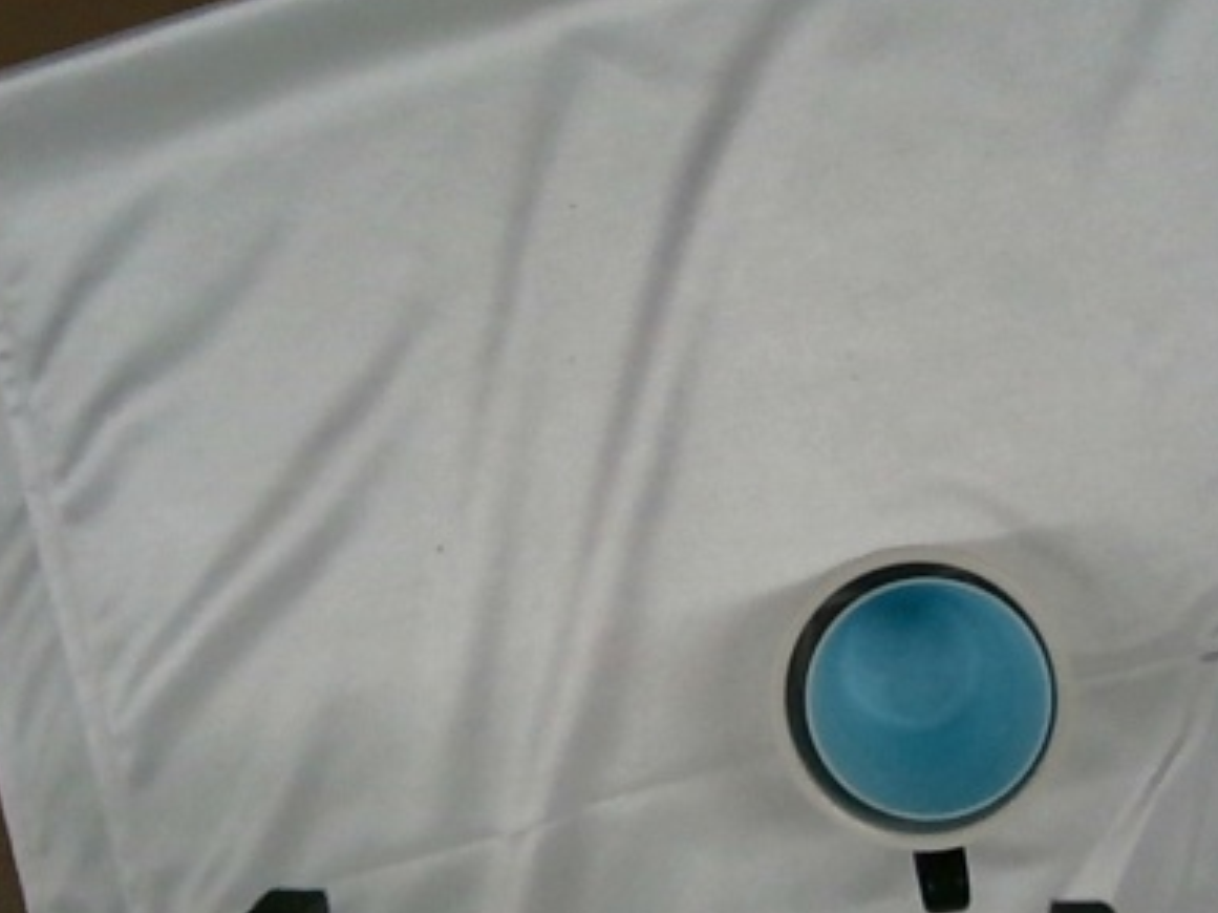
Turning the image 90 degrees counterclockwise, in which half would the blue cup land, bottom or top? top
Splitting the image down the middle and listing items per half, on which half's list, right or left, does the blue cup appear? right
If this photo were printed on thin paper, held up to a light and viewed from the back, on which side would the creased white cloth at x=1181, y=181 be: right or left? left
